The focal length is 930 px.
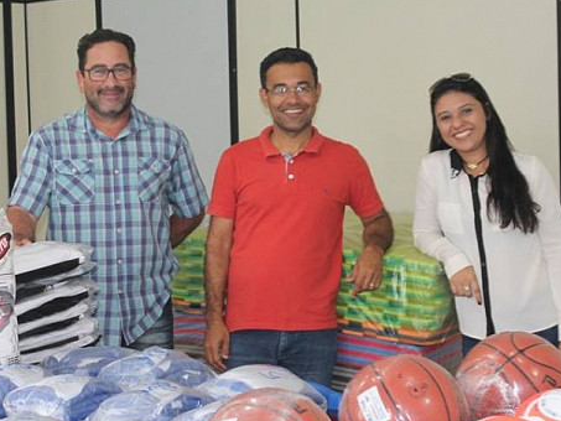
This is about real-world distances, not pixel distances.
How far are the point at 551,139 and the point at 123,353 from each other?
7.81 feet

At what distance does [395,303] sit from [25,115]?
3.60 m

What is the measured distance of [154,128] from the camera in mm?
3539

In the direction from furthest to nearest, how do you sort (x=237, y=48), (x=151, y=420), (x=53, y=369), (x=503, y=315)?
1. (x=237, y=48)
2. (x=503, y=315)
3. (x=53, y=369)
4. (x=151, y=420)

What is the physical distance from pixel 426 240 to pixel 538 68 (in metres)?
1.37

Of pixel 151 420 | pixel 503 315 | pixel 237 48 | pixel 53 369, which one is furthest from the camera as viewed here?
pixel 237 48

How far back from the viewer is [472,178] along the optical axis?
3182mm

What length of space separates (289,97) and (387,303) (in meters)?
0.86

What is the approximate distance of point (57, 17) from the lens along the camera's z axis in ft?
19.9

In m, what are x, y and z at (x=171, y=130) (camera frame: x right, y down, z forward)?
(-0.42, -0.31, 3.58)

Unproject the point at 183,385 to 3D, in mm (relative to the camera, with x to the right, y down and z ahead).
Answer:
(-251, 456, 2438)

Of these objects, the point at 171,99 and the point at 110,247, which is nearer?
the point at 110,247

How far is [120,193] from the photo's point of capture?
11.3 ft

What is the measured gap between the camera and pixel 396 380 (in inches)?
77.5

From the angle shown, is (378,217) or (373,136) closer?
(378,217)

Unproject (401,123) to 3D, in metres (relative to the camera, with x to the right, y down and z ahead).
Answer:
(0.61, -0.44, 4.71)

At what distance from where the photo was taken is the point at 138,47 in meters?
5.69

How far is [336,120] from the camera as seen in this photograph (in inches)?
194

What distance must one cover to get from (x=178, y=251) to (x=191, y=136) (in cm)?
155

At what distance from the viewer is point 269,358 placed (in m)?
3.38

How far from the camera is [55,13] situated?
20.0ft

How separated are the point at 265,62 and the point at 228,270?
2.58ft

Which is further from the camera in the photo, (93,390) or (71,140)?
(71,140)
